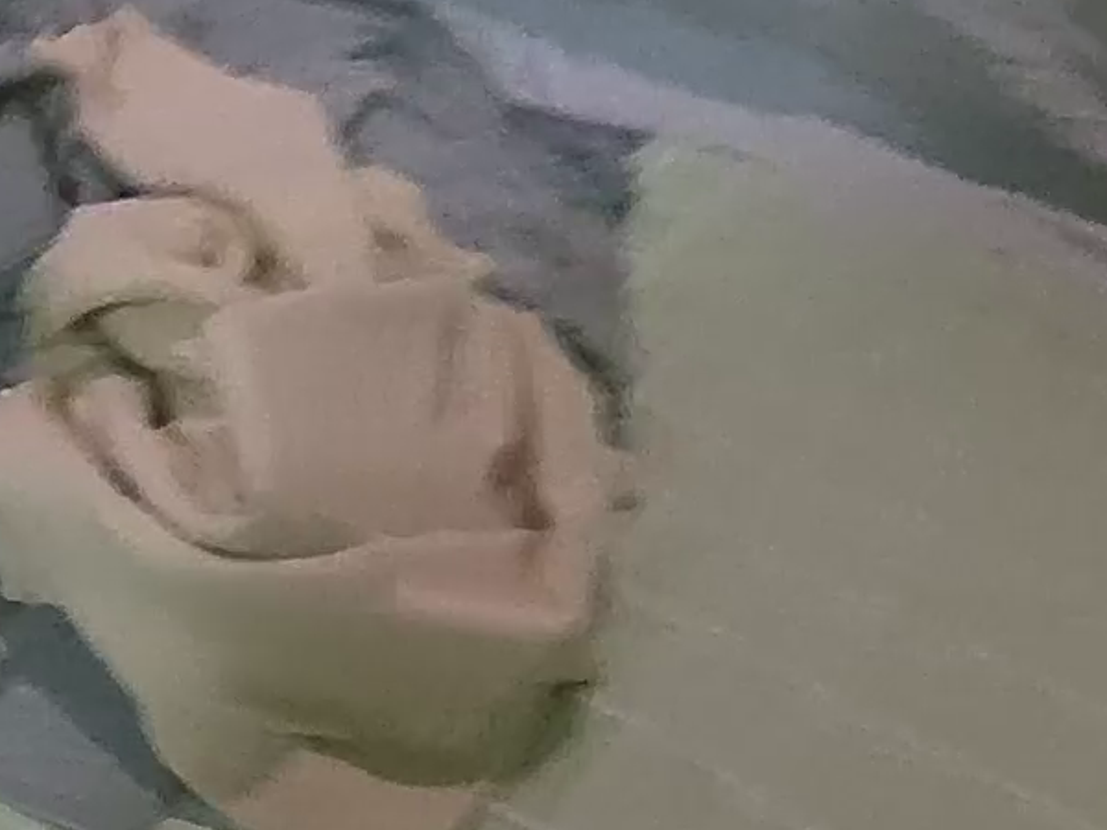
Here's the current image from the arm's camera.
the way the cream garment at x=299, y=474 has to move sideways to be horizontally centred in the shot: right.
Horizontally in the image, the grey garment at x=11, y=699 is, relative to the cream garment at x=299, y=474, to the left.
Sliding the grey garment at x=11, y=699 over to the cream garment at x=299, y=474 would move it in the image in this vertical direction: up.
